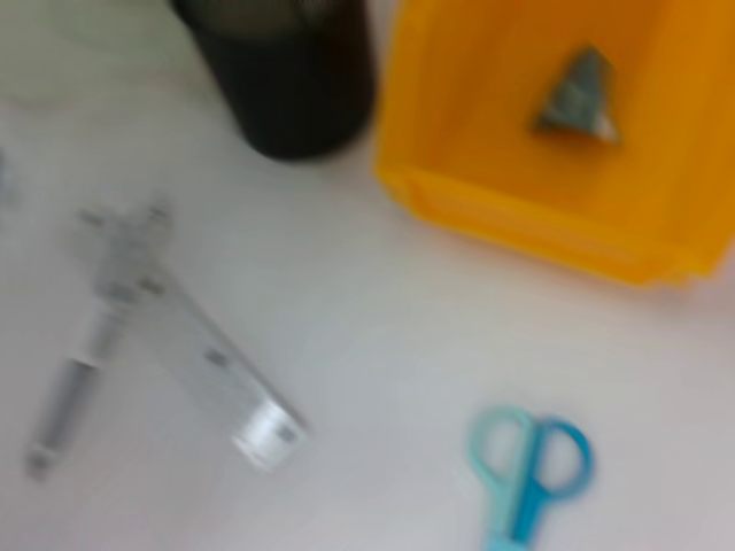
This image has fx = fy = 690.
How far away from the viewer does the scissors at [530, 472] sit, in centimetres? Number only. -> 29.1
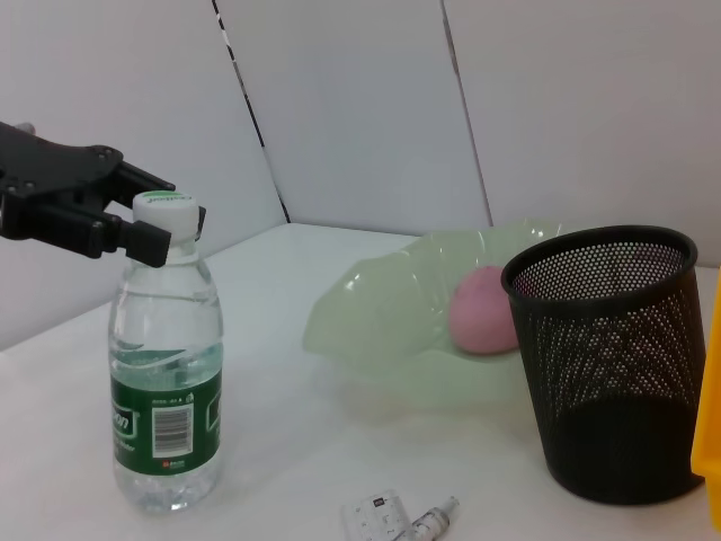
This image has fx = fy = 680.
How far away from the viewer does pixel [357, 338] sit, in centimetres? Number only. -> 48.1
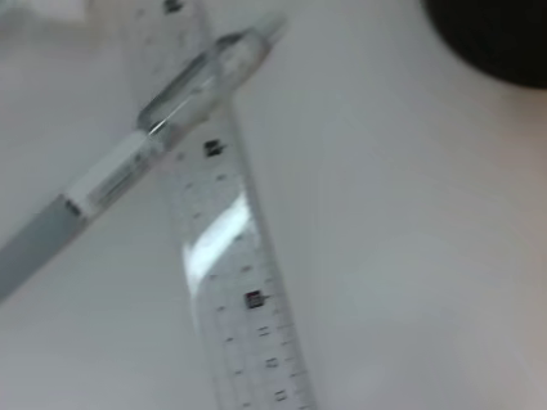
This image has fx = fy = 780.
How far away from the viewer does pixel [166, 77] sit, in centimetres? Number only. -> 26.2
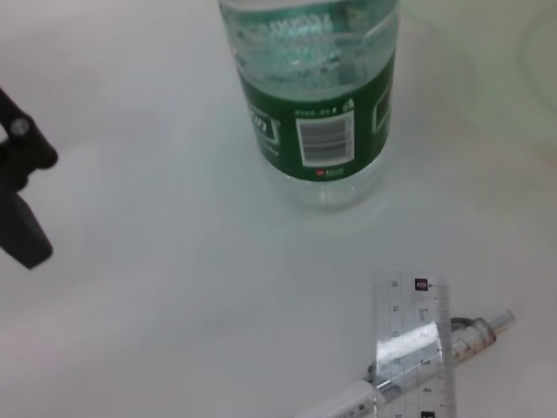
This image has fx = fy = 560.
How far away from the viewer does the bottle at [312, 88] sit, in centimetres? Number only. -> 18.7
